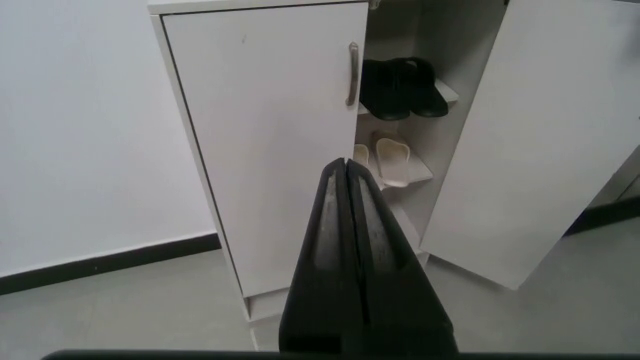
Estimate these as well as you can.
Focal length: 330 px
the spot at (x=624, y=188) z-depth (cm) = 96
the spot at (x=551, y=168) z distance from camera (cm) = 52
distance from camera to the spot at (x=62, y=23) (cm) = 51
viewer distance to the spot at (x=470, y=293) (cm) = 85
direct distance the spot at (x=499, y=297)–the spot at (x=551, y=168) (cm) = 47
